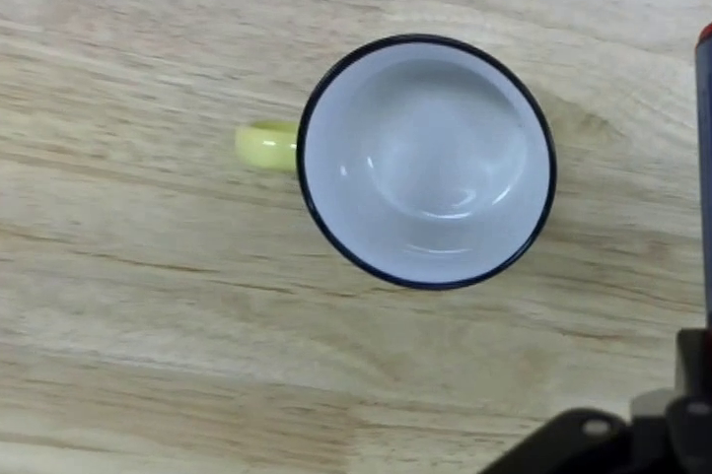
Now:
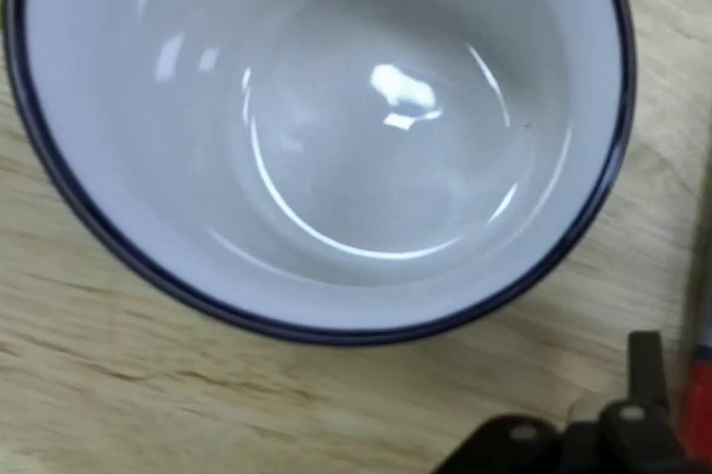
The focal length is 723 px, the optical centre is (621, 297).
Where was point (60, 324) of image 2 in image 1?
[309, 276]
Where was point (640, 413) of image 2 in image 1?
on the gripper
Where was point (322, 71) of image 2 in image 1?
[402, 123]
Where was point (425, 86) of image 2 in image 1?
[457, 116]
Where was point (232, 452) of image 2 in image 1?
[407, 323]
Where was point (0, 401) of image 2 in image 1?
[294, 317]
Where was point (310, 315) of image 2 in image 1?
[440, 278]
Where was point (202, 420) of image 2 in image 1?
[388, 310]
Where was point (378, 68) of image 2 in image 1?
[430, 113]
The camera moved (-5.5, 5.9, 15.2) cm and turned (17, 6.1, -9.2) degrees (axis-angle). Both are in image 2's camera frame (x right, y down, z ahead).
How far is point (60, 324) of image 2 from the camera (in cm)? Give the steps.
In image 1: (309, 276)
Lens distortion: small
Corrected for the turn = (309, 276) rotated by (-17, -6.1, 9.2) degrees = (193, 438)
Disparity in x = 193 - 60 = 133 px
Pixels from centre = 193 - 621 = -428 px
Depth = (focal length * move right - pixels from centre * move ahead) / disparity = (723 * (-5.5) - (-428) * 15.2) / 133 = (-3976.5 - (-6505.6)) / 133 = 2529.1 / 133 = 19.0 cm
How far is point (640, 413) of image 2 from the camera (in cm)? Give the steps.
In image 1: it moves with the camera, so can't triangulate
Depth by eye ~ 12.5 cm
